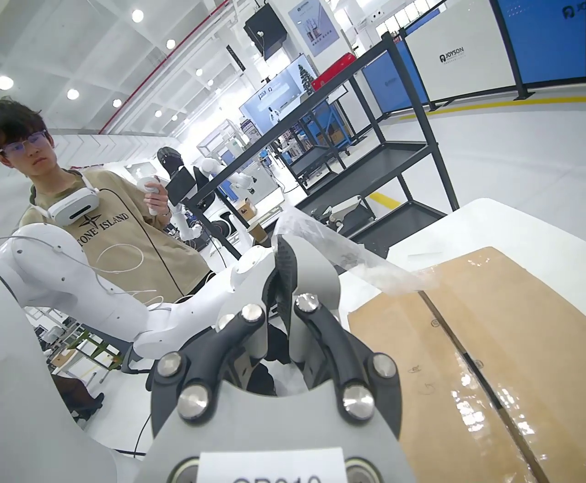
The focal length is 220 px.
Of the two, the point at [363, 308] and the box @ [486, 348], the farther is the point at [363, 308].
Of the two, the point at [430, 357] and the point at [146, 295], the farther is the point at [146, 295].
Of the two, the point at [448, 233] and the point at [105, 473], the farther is the point at [448, 233].
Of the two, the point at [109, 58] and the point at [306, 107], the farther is the point at [109, 58].
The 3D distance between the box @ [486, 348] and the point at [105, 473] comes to 56 centimetres.
